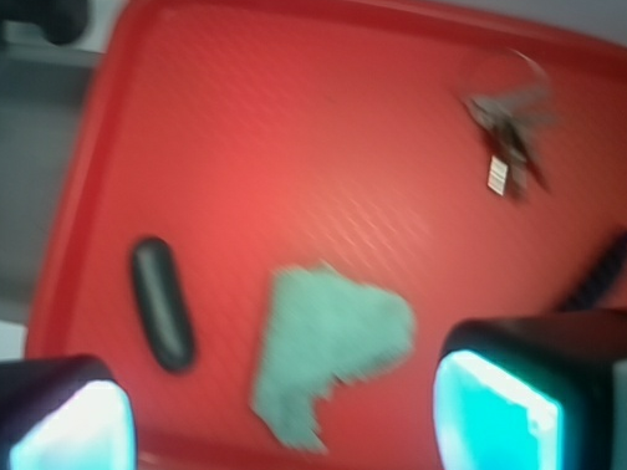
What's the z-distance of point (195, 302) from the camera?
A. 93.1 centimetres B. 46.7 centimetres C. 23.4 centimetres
C
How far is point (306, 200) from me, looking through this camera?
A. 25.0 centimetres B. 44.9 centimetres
A
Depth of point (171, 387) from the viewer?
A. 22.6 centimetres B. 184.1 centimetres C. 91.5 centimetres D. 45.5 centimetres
A
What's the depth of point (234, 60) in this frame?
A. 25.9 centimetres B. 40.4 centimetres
A
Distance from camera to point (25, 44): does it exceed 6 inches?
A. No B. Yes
B
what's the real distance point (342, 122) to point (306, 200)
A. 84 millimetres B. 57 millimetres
B
